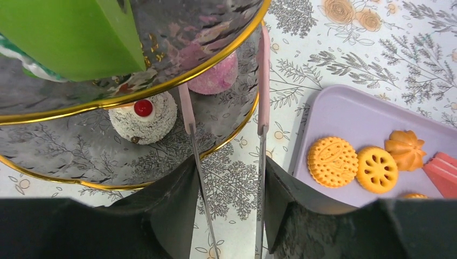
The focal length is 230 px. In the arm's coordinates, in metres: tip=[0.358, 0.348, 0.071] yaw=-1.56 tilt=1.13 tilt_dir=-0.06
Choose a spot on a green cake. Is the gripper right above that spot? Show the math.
Green cake: pixel (76, 35)
Spot straight below the gripper: (219, 169)
Offset right in the picture ≈ -0.057 m
Offset up in the picture ≈ 0.025 m
Picture right, in the arm's axes = (cos(yaw), sin(yaw)) = (cos(-1.56), sin(-1.56)) = (0.011, -1.000)
Picture up, in the arm's axes = (-sin(yaw), cos(yaw)) = (1.000, 0.011)
Move = offset right * picture right + offset up * picture up = -0.057 * (0.011, -1.000) + 0.025 * (1.000, 0.011) = (0.024, 0.057) m
Goal = tip + move = (0.358, 0.348) + (0.024, 0.057) = (0.382, 0.405) m
Distance to move = sqrt(0.024^2 + 0.057^2) = 0.062 m
Lined up (within 0.02 m)? 0.062 >= 0.02, so no
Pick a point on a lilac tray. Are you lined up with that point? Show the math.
Lilac tray: pixel (353, 116)
Spot straight below the gripper: (219, 169)
Offset right in the picture ≈ 0.139 m
Offset up in the picture ≈ 0.056 m
Picture right, in the arm's axes = (cos(yaw), sin(yaw)) = (cos(-1.56), sin(-1.56)) = (0.011, -1.000)
Picture up, in the arm's axes = (-sin(yaw), cos(yaw)) = (1.000, 0.011)
Move = offset right * picture right + offset up * picture up = 0.139 * (0.011, -1.000) + 0.056 * (1.000, 0.011) = (0.058, -0.138) m
Goal = tip + move = (0.358, 0.348) + (0.058, -0.138) = (0.416, 0.210) m
Distance to move = sqrt(0.058^2 + (-0.138)^2) = 0.150 m
Lined up (within 0.02 m)? 0.150 >= 0.02, so no
